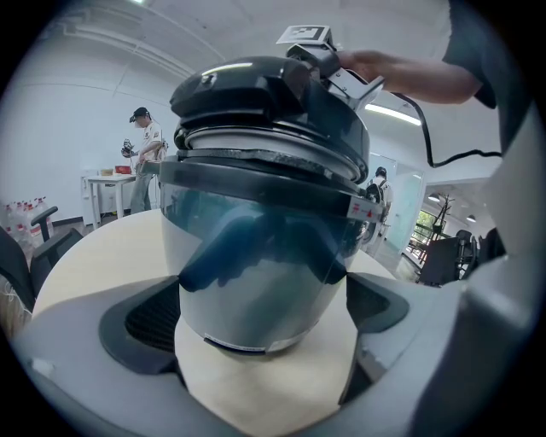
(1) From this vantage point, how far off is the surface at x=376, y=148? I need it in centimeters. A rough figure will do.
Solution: approx. 260 centimeters
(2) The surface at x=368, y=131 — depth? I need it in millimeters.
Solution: approx. 2591 millimeters
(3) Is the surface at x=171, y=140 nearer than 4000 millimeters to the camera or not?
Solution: yes
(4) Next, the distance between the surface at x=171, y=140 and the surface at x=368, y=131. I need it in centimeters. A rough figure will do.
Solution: approx. 486 centimeters
